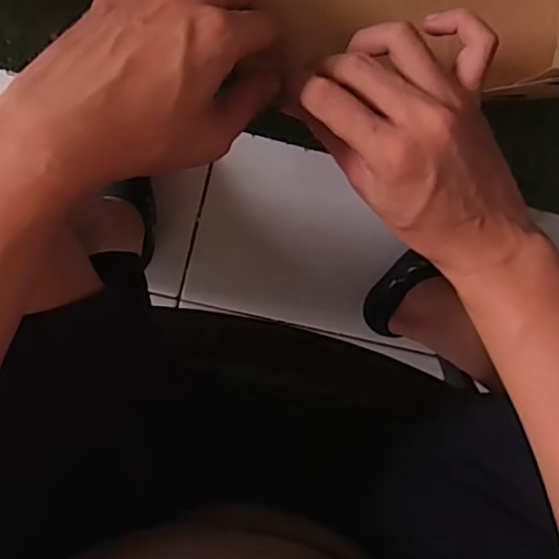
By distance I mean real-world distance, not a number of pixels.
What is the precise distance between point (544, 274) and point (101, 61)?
0.849 ft

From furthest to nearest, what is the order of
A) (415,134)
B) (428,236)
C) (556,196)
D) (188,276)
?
(188,276), (556,196), (428,236), (415,134)

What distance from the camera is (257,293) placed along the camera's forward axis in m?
0.88

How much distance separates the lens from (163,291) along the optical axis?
845 millimetres

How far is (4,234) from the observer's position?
26.1 centimetres

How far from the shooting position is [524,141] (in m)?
0.41

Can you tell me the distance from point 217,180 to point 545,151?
0.51 m

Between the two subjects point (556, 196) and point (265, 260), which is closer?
point (556, 196)

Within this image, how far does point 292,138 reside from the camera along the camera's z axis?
0.39 m

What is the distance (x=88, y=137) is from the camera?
26.4 centimetres

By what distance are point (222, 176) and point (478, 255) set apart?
54.5 centimetres

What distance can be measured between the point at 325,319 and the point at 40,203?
63.1 cm

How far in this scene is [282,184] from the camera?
0.84 m

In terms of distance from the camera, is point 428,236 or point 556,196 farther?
point 556,196

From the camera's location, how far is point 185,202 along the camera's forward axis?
0.82 metres

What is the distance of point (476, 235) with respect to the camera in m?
0.34

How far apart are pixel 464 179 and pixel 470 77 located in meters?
0.06

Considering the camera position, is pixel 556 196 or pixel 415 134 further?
pixel 556 196

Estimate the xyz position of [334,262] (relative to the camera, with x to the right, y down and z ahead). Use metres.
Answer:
(0.075, -0.028, 0.858)

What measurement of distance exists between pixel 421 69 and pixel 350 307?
56.0cm

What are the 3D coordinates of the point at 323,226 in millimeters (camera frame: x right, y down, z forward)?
(60, -78, 851)

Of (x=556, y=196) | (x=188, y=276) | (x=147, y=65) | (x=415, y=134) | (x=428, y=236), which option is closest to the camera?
(x=147, y=65)

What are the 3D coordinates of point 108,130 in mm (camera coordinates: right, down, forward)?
(-77, -68, 268)
